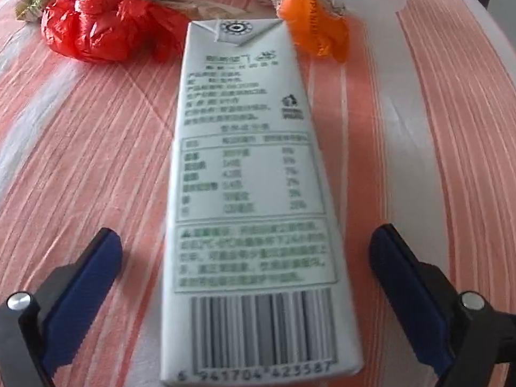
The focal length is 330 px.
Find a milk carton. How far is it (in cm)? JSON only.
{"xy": [254, 197], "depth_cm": 7.1}
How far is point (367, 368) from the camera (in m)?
0.083
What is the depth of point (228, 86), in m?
0.093
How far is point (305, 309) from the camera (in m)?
0.056
